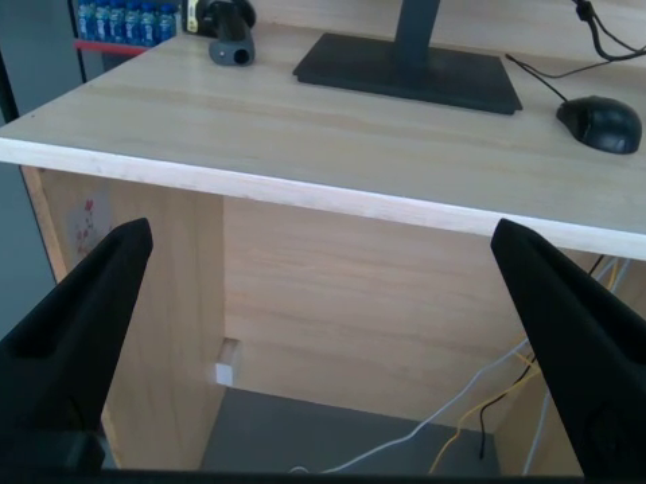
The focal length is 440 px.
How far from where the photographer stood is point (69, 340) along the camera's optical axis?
78 millimetres

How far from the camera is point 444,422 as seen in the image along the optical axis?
1.10 meters

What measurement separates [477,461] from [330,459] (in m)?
0.35

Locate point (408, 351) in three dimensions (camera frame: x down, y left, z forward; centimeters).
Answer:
(24.3, -18.5, 97.9)

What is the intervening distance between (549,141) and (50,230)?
1.370 ft

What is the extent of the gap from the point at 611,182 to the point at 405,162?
0.15 m

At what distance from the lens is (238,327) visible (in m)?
0.99

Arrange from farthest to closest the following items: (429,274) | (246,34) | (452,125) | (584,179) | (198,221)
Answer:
1. (429,274)
2. (198,221)
3. (246,34)
4. (452,125)
5. (584,179)

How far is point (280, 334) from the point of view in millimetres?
986

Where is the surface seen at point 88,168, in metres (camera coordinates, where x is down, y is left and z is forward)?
(-0.050, 0.159, 0.287)

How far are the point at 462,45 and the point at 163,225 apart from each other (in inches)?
18.63

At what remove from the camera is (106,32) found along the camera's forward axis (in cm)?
139.1

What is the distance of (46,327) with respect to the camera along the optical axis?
0.267ft

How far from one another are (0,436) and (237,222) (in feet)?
2.56

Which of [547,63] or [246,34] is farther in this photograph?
[547,63]

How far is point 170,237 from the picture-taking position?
0.56 meters

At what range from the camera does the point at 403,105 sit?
1.357 feet

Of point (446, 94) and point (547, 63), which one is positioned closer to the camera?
point (446, 94)

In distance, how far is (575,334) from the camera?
0.311ft

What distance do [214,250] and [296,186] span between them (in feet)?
1.83

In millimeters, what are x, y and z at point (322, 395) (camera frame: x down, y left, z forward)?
(387, 4, 1095)

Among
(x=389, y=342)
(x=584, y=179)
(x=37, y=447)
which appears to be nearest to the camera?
(x=37, y=447)

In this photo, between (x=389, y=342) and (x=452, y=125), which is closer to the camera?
(x=452, y=125)
